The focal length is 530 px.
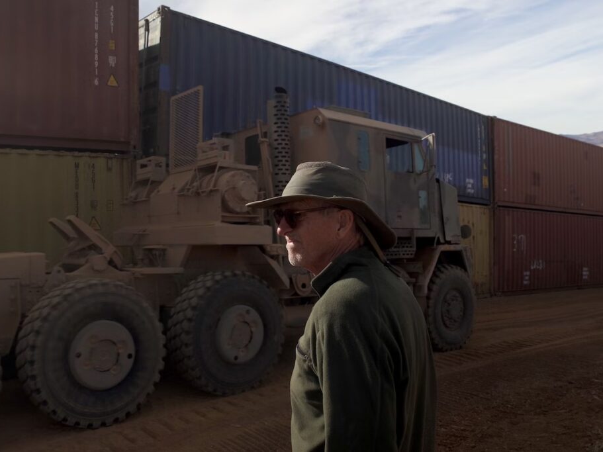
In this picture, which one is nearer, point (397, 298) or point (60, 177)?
point (397, 298)

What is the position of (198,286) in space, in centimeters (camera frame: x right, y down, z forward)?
(-96, 57, 497)

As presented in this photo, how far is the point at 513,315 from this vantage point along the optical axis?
10619mm

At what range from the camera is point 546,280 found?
1552 cm

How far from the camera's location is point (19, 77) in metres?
6.74

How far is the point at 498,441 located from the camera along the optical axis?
13.1 ft

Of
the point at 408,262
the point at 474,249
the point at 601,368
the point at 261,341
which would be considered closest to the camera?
the point at 261,341

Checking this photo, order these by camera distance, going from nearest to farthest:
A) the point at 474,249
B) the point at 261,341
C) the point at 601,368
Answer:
1. the point at 261,341
2. the point at 601,368
3. the point at 474,249

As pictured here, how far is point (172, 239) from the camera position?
5388mm

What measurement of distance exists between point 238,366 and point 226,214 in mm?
1468

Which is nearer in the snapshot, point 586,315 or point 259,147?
point 259,147

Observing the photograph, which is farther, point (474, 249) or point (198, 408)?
point (474, 249)

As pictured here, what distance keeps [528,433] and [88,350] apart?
3.47 meters

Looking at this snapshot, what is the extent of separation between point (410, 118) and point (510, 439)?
9.16m

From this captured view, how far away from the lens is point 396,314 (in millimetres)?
1370

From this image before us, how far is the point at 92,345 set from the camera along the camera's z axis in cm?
415

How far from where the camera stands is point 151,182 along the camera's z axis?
6258 millimetres

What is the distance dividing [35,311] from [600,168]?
61.0 ft

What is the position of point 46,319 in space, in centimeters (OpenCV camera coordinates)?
(-190, 70, 394)

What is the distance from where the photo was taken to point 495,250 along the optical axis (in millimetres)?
13942

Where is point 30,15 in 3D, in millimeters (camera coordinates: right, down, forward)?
(-3477, -2703, 6797)

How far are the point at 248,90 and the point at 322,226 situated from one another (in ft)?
25.8

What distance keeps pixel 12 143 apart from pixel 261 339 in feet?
13.7
